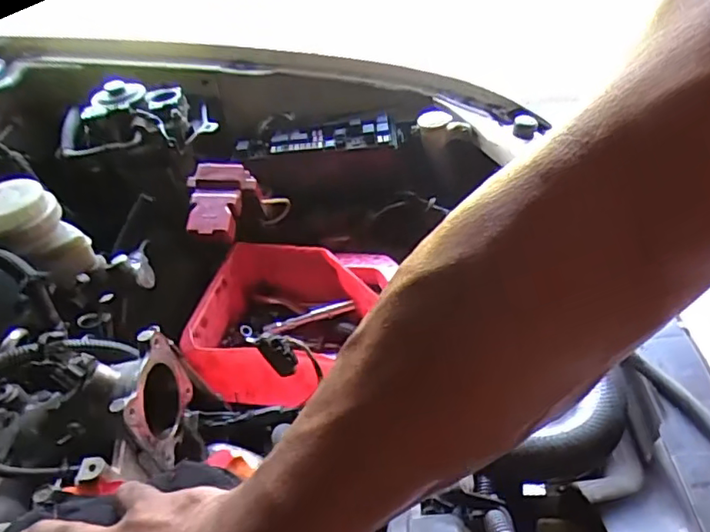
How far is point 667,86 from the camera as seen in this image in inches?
7.42

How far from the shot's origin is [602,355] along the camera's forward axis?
0.234 m

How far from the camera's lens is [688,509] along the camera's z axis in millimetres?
391

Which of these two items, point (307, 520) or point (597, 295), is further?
point (307, 520)

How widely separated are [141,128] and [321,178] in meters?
0.230

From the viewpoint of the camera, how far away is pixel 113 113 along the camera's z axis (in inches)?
27.44

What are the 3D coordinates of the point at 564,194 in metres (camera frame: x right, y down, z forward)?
(0.077, -0.026, 0.210)

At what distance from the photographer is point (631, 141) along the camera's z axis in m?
0.196

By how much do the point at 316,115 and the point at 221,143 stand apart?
147mm

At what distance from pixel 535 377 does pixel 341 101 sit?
0.660 m

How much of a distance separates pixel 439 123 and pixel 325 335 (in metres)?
0.316

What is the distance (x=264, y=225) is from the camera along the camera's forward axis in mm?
792

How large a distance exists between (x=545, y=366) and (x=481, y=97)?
2.149 feet

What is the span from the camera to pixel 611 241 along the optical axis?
21.0 cm

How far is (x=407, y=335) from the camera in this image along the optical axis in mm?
235

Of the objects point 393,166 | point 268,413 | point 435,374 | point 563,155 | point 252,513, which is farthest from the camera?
point 393,166

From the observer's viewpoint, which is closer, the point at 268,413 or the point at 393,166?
the point at 268,413

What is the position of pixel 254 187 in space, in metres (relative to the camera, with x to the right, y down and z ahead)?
(-0.120, -0.093, 0.698)

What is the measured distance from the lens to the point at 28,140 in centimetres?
77.5

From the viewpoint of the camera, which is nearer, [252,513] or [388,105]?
[252,513]

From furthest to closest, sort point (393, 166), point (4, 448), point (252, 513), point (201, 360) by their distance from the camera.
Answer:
1. point (393, 166)
2. point (201, 360)
3. point (4, 448)
4. point (252, 513)

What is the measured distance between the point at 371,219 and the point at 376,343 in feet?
1.786

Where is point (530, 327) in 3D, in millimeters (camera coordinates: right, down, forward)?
(70, 24, 227)
